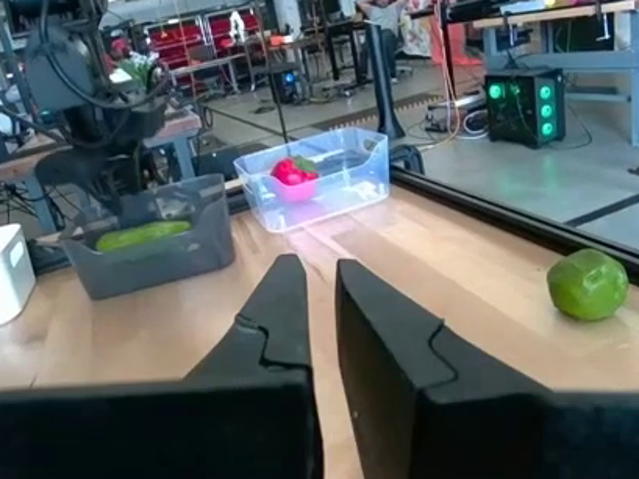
Centering the tool tip on the lime at (588, 278) calls for a sideways translation of 211mm to the right.
The distance from the camera to the lime at (588, 278) is 362mm.
